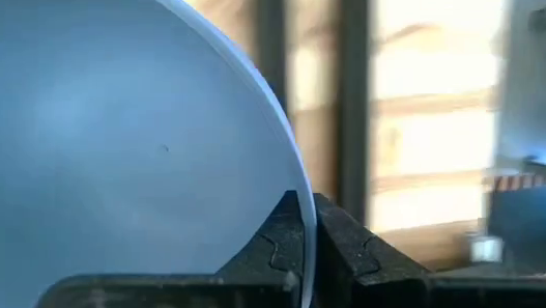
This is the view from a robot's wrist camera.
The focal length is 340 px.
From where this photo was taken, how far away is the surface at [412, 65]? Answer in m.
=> roughly 0.25 m
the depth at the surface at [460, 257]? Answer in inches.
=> roughly 12 in
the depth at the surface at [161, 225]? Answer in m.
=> roughly 0.14 m
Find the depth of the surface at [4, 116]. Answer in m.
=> roughly 0.12 m
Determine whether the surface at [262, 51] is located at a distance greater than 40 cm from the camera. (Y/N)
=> N
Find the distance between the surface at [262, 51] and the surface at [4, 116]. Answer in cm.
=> roughly 14 cm
